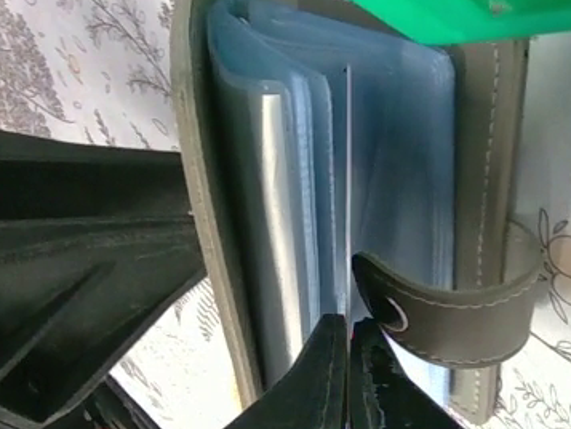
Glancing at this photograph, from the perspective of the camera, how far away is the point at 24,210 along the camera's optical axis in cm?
21.2

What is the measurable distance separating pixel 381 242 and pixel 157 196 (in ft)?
0.315

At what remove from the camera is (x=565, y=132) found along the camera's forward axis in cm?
12.1

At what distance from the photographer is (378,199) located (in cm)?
13.8

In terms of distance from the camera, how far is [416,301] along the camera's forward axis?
125mm

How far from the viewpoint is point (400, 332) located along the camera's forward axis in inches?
5.09

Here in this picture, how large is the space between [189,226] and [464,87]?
3.57 inches

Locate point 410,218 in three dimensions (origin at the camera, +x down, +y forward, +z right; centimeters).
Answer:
(0.1, 14.2, 2.6)

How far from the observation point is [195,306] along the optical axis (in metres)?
0.294

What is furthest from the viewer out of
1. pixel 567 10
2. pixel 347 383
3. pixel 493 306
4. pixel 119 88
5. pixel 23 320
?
pixel 119 88

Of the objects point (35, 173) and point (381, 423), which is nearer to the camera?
point (381, 423)

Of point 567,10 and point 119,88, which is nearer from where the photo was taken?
point 567,10

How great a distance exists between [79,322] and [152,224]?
3.8 cm

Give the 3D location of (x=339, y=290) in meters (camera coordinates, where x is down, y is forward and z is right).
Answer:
(0.015, 0.132, 0.011)

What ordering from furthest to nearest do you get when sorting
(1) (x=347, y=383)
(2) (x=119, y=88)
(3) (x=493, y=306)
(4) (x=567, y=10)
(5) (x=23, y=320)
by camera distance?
1. (2) (x=119, y=88)
2. (5) (x=23, y=320)
3. (3) (x=493, y=306)
4. (1) (x=347, y=383)
5. (4) (x=567, y=10)

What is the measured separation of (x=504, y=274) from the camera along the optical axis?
14.7 cm

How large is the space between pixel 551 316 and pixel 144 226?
107 mm

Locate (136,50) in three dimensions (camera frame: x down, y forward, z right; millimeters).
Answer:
(-53, 234, -48)

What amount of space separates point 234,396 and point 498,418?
16.1 cm

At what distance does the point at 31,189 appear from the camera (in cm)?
20.9

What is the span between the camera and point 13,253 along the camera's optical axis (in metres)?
0.178

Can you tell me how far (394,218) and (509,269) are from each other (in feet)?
0.094

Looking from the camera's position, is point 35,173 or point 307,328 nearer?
point 307,328
